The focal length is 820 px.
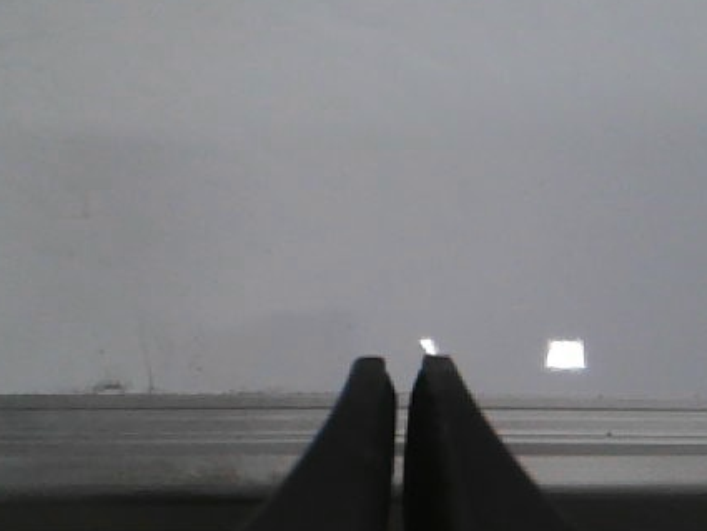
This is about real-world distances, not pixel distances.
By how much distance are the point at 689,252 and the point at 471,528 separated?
11.7cm

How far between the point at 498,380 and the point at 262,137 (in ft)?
0.235

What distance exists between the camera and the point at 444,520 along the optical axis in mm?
77

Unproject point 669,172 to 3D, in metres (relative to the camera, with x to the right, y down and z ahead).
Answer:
(0.068, -0.020, 0.171)

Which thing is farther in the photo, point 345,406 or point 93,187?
point 93,187

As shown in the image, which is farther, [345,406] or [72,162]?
[72,162]

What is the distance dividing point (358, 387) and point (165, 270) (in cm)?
8.5

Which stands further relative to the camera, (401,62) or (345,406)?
(401,62)

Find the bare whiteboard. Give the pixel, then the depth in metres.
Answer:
[371,117], 0.174 metres

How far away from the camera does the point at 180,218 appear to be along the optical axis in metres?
0.176

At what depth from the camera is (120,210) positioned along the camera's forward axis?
0.579ft

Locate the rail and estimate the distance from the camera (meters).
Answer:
[122,436], 0.168 meters

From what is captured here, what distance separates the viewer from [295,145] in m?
0.175

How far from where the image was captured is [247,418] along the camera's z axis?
175 millimetres

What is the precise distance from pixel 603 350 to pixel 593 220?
1.08 inches

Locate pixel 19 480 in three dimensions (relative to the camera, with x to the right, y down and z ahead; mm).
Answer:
(-63, 40, 166)

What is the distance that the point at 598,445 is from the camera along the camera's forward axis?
170 mm

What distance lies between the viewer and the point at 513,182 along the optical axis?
17.3cm

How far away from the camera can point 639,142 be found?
171 millimetres
